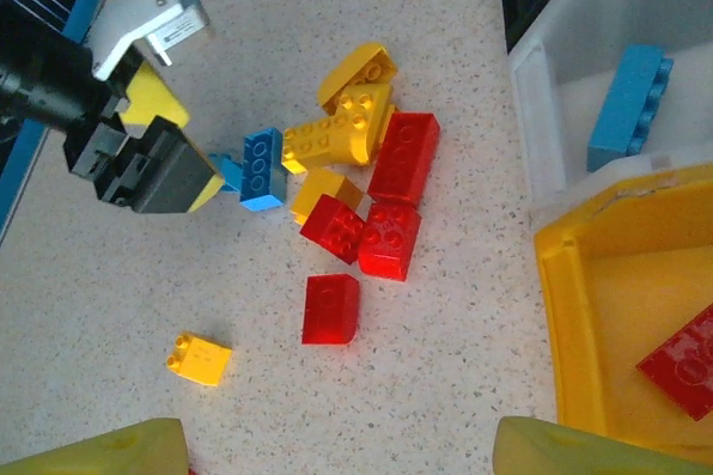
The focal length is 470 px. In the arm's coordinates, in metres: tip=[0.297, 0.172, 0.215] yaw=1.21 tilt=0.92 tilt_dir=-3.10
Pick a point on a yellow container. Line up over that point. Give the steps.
Yellow container: at (623, 262)
Spot straight below the gripper: (505, 442)
Error right in the picture ≈ 0.076 m
Error up in the picture ≈ 0.092 m
Picture right, in the arm's axes = (cos(yaw), sin(yaw)) = (cos(1.21), sin(1.21)) = (0.353, 0.936)
Picture up, in the arm's axes = (-sin(yaw), cos(yaw)) = (-0.936, 0.353)
Move = error right × picture right + error up × picture up = 0.076 × (0.353, 0.936) + 0.092 × (-0.936, 0.353) = (-0.059, 0.104) m
Target = tip + move = (0.297, 0.172) + (-0.059, 0.104) = (0.238, 0.276) m
Length of the move = √((-0.059)² + 0.104²) = 0.120 m
Lined up to begin with (within 0.02 m)? 0.120 ≥ 0.02, so no
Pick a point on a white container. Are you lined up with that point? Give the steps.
White container: at (565, 59)
Spot straight below the gripper: (505, 442)
Error right in the picture ≈ 0.069 m
Error up in the picture ≈ 0.214 m
Picture right, in the arm's axes = (cos(yaw), sin(yaw)) = (cos(1.21), sin(1.21)) = (0.353, 0.936)
Picture up, in the arm's axes = (-sin(yaw), cos(yaw)) = (-0.936, 0.353)
Move = error right × picture right + error up × picture up = 0.069 × (0.353, 0.936) + 0.214 × (-0.936, 0.353) = (-0.176, 0.140) m
Target = tip + move = (0.297, 0.172) + (-0.176, 0.140) = (0.121, 0.312) m
Length of the move = √((-0.176)² + 0.140²) = 0.225 m
Lined up (within 0.02 m)? 0.225 ≥ 0.02, so no
